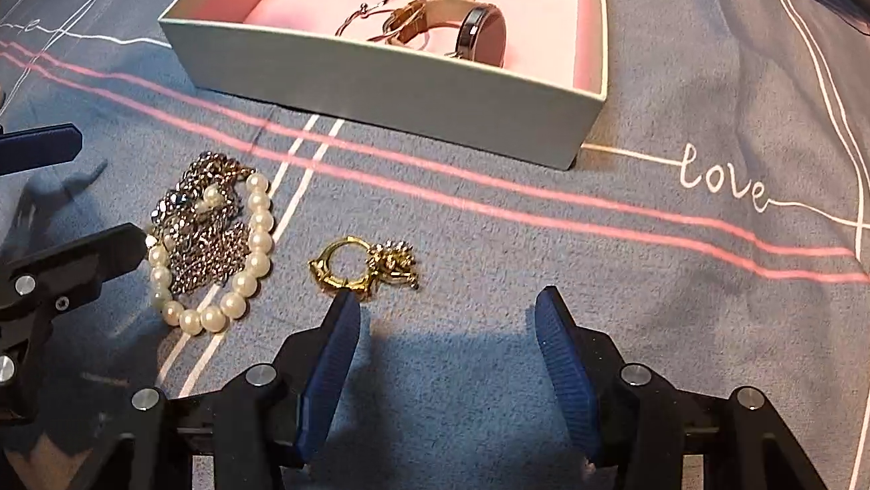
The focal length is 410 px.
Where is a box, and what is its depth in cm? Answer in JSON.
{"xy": [251, 29], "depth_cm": 14.2}
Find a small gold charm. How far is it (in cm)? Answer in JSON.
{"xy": [388, 262], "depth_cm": 14.7}
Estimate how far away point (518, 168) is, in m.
0.171
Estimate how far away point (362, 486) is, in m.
0.106
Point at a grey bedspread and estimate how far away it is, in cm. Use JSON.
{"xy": [767, 211], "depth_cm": 15.8}
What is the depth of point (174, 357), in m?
0.120
